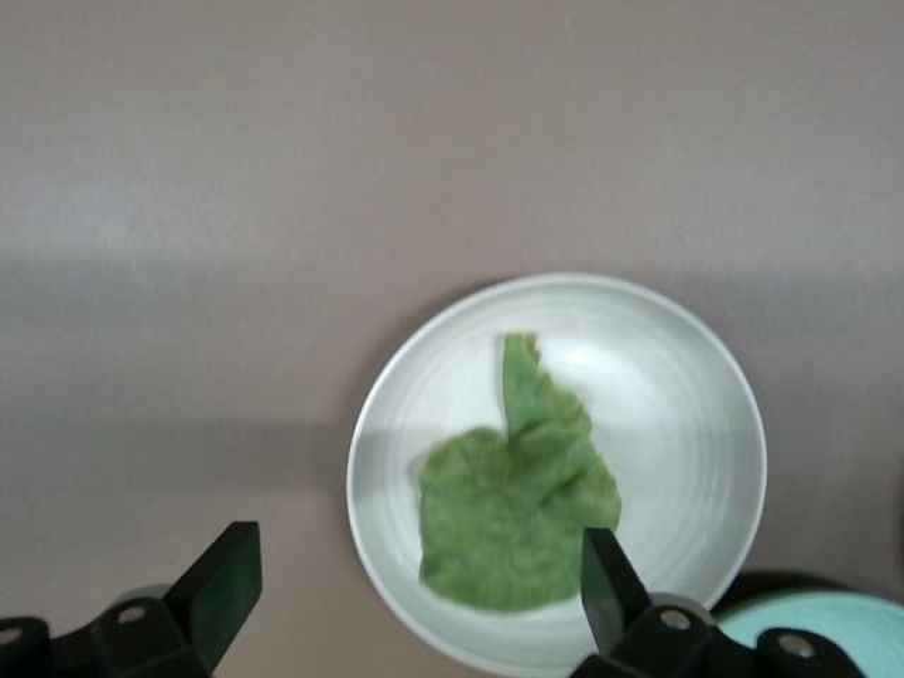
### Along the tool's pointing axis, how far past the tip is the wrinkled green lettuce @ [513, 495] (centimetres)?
About 9.4 centimetres

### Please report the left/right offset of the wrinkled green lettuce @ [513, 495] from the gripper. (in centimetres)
3.7 centimetres right

